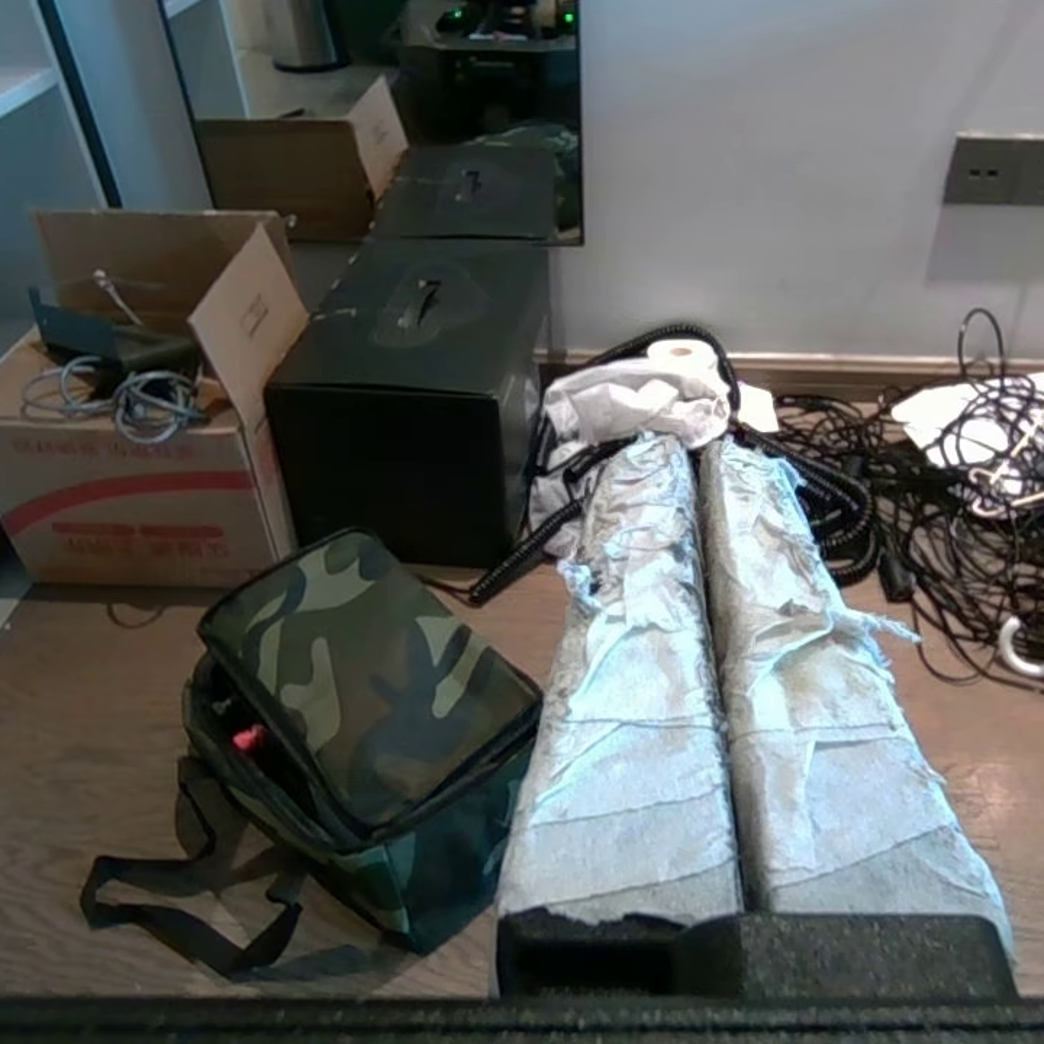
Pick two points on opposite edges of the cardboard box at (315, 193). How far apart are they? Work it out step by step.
Real span ≈ 16.1 cm
Edge pixels: (296, 116), (327, 239)
Apparent span = √((327 - 296)² + (239 - 116)²) = 127 px
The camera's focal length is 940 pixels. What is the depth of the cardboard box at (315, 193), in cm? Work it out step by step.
Depth = focal length × real span / apparent span = 940 × 16.1 / 127 = 119.2 cm
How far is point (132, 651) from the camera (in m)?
0.971
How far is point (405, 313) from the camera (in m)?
1.038
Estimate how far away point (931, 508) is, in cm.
114.8
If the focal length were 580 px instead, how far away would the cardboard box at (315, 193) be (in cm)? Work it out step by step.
Depth = focal length × real span / apparent span = 580 × 16.1 / 127 = 73.5 cm
